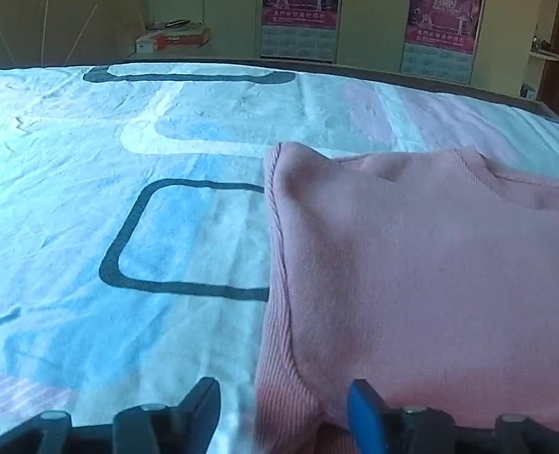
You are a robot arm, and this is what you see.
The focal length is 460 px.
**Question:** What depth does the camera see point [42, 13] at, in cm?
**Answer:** Depth: 119.4 centimetres.

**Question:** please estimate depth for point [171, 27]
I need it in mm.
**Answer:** 2179 millimetres.

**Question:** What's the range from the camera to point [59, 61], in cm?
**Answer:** It's about 135.7 centimetres away.

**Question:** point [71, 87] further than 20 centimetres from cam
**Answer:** Yes.

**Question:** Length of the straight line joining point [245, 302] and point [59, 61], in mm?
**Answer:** 1485 millimetres or so.

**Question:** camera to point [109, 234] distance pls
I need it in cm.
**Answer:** Around 25.5 centimetres.

